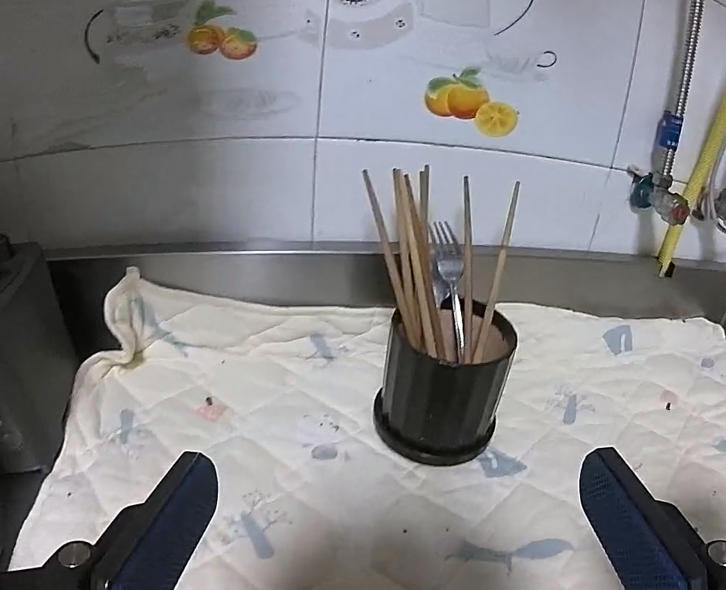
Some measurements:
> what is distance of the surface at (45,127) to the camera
0.382 meters.
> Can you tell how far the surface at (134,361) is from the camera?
0.463 meters.
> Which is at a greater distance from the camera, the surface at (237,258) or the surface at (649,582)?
The surface at (237,258).
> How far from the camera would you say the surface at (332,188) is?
0.464 meters.
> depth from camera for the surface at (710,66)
0.414 meters.
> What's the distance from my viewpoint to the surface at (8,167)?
0.392 meters.
